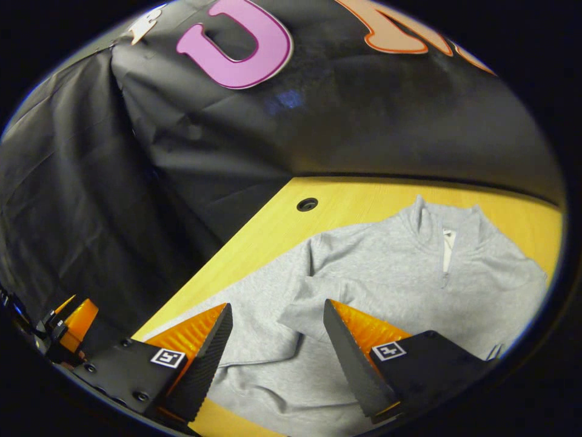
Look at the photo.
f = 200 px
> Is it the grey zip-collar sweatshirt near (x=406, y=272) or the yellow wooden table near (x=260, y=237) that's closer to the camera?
the grey zip-collar sweatshirt
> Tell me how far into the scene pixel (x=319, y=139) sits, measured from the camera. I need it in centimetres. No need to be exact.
Roughly 40 centimetres.
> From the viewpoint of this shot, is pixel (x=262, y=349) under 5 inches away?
no
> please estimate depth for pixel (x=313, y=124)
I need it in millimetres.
373 millimetres.
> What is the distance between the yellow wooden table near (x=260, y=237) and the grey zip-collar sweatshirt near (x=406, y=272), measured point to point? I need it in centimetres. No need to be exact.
My estimate is 31 centimetres.
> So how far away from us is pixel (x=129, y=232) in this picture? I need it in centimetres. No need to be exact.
Roughly 60 centimetres from the viewpoint.
